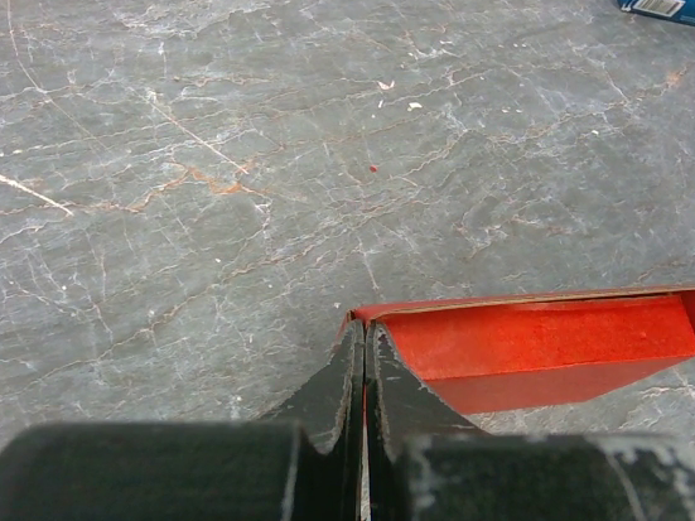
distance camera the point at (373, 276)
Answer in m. Somewhere near 0.256 metres.
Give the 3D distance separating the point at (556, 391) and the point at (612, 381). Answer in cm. Looks like 2.2 centimetres.
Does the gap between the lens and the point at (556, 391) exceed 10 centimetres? yep
